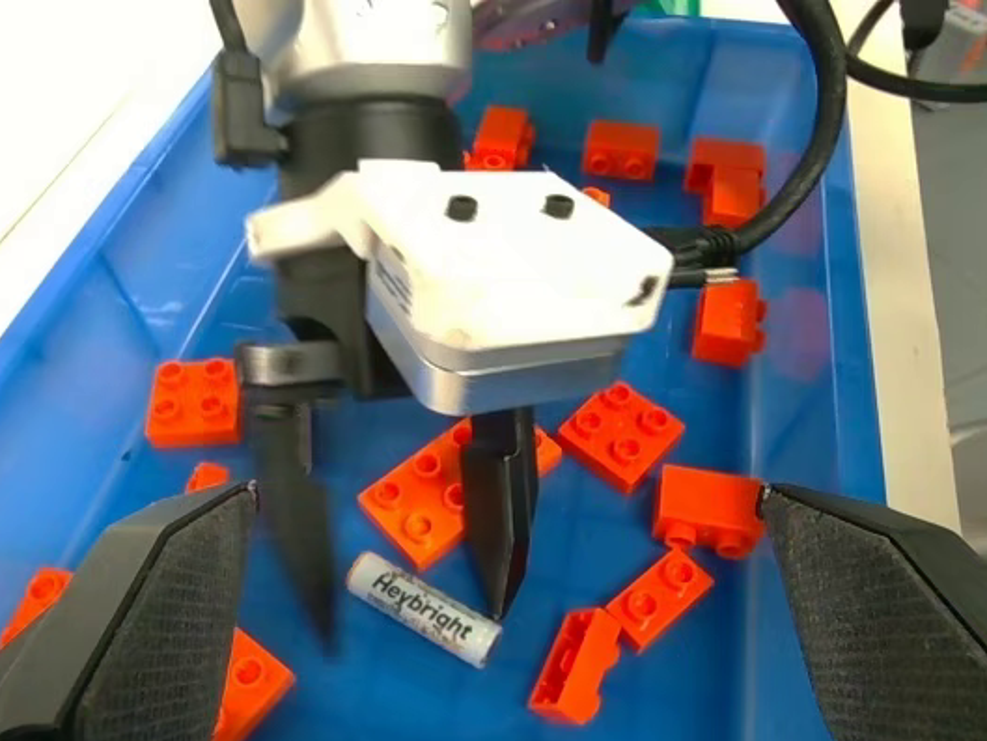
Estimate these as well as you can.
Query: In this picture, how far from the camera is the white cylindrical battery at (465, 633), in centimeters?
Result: Around 20.1cm.
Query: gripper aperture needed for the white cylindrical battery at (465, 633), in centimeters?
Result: Around 1.3cm.
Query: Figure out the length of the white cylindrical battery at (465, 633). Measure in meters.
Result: Around 0.046m.
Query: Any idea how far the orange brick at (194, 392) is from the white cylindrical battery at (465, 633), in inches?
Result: Around 4.9in.
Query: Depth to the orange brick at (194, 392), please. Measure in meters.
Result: Around 0.250m.
